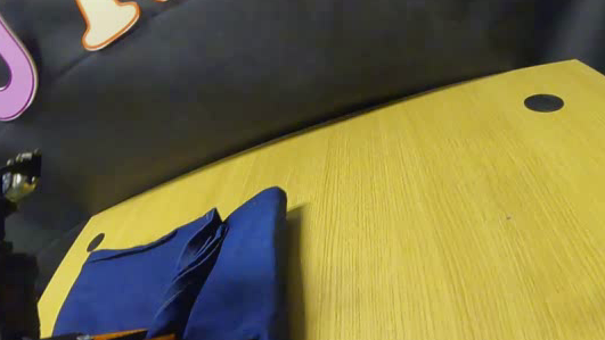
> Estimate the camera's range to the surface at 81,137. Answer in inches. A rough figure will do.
Estimated at 26 inches.
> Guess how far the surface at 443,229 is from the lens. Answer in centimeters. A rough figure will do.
It's roughly 31 centimeters from the lens.
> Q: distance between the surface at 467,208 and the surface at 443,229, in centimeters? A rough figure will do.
Roughly 3 centimeters.
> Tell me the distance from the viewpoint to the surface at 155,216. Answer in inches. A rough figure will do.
About 25 inches from the camera.
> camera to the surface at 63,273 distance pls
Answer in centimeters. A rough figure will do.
The surface at 63,273 sits about 68 centimeters away.
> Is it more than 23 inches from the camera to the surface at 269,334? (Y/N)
N
